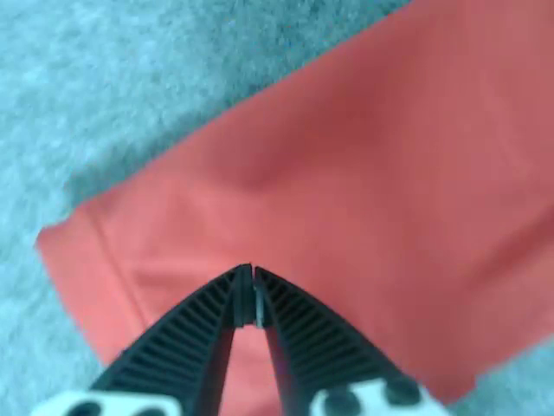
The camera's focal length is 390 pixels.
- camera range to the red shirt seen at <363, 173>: 17 centimetres
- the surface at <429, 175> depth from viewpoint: 17 centimetres
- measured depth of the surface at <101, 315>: 18 centimetres
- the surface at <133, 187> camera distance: 17 centimetres
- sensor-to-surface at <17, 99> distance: 17 centimetres
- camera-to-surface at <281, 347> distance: 9 centimetres
